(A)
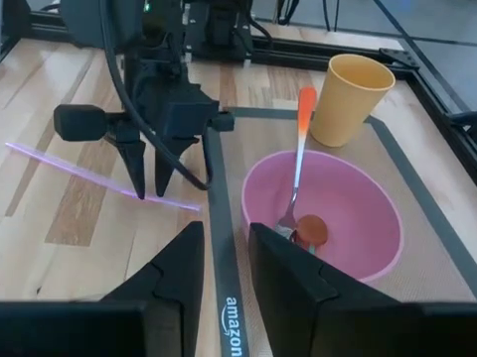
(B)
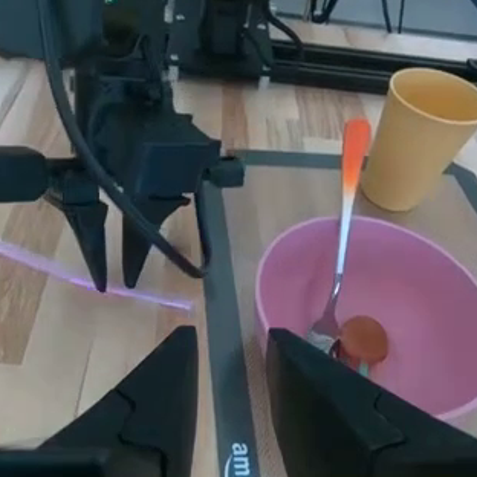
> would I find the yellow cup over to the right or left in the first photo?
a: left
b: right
b
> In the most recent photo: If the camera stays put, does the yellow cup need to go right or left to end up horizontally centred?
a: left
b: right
a
